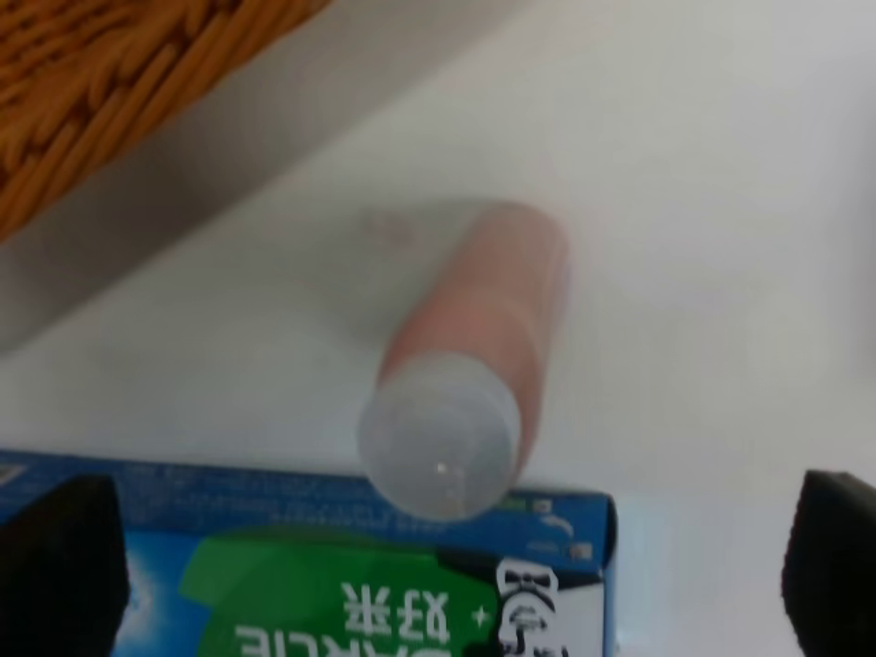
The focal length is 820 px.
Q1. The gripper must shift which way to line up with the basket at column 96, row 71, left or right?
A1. left

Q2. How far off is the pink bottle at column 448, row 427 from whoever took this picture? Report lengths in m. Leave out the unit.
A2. 0.133

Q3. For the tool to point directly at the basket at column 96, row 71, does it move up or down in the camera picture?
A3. up

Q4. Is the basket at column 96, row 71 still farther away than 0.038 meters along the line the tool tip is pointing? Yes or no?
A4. yes

